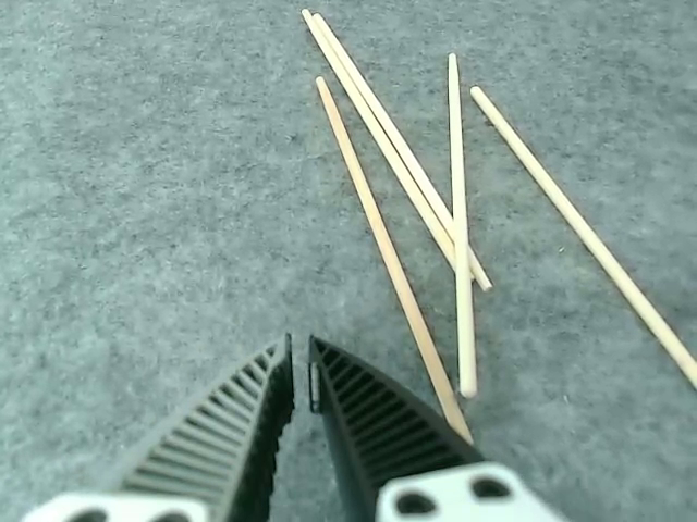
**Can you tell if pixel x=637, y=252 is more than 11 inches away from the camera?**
nope

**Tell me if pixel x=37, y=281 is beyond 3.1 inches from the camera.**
yep

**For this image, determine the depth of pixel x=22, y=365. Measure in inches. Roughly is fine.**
7

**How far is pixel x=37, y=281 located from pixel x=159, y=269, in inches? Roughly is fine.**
2

